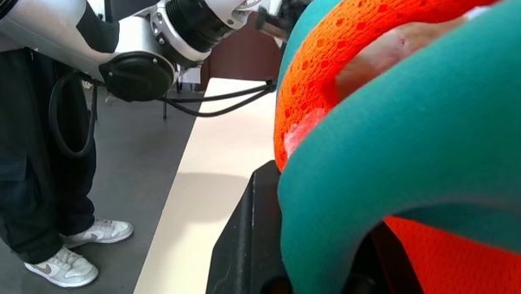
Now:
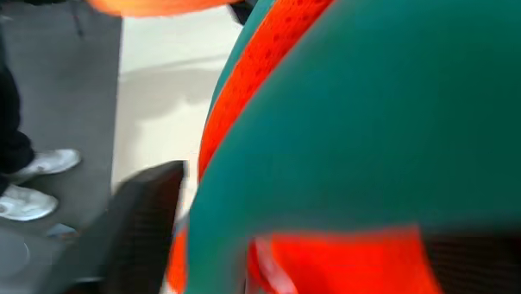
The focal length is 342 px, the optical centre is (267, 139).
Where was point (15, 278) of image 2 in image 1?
out of view
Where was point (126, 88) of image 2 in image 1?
[181, 177]
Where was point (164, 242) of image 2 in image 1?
on the gripper
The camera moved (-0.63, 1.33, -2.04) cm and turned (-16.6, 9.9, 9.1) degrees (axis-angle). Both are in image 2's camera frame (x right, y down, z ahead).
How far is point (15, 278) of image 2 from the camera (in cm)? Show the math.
Same point in image 1: out of view, so can't triangulate
Estimated depth ≈ 33.8 cm
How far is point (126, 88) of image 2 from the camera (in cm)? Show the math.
Same point in image 1: (181, 177)
Lens distortion: small
Corrected for the turn = (181, 177) rotated by (16.6, -9.9, -9.1) degrees = (114, 96)
Shift in x = 114 - 126 = -12 px
Pixels from centre = 114 - 267 = -153 px
Depth = (focal length · move right - pixels from centre · move ahead) / shift = (342 · (-0.63) - (-153) · (-2.04)) / (-12) = (-215.46 - 312.12) / (-12) = -527.58 / (-12) = 44.0 cm
